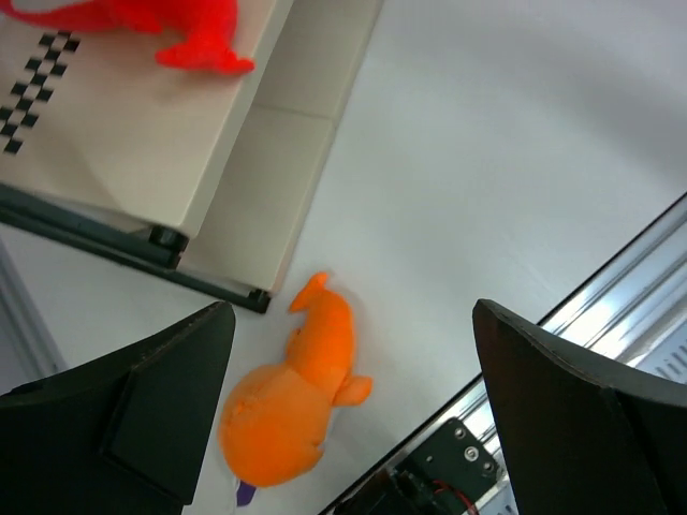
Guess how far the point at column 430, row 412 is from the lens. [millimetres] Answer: 442 millimetres.
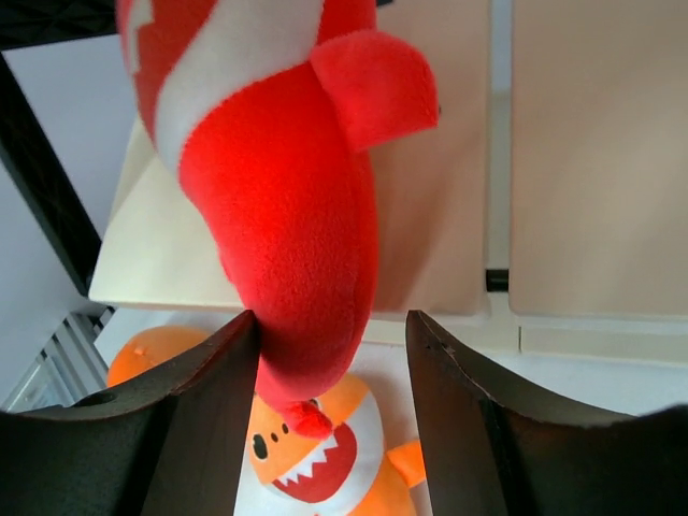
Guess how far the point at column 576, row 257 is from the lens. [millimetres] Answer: 140 millimetres.
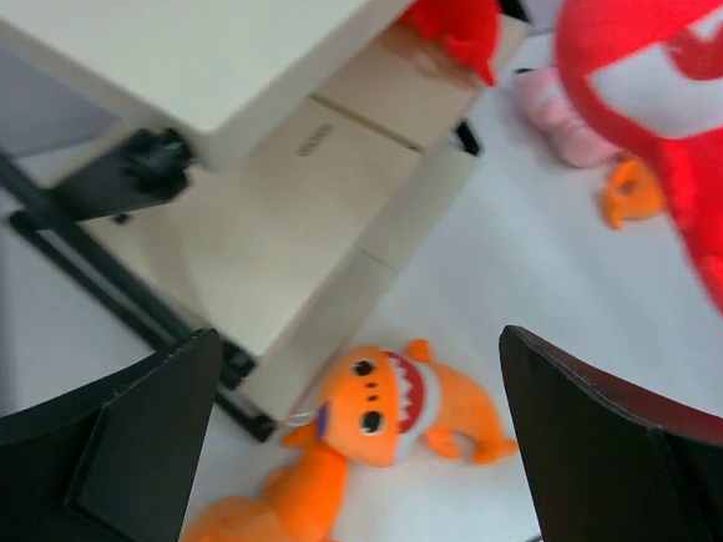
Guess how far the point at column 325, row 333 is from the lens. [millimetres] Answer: 568 millimetres.
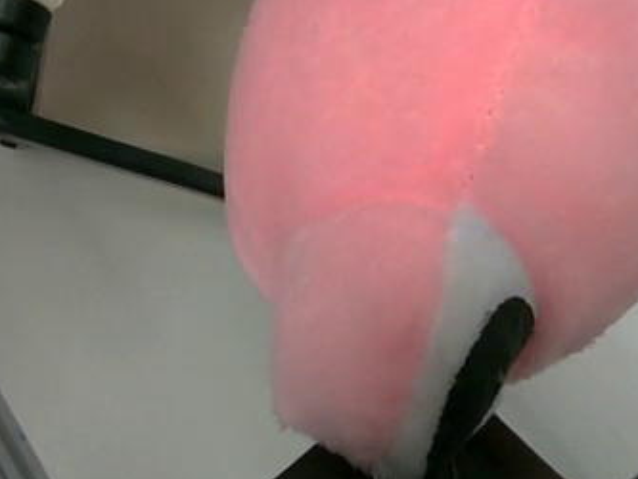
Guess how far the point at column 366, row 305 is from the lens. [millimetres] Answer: 89 millimetres.
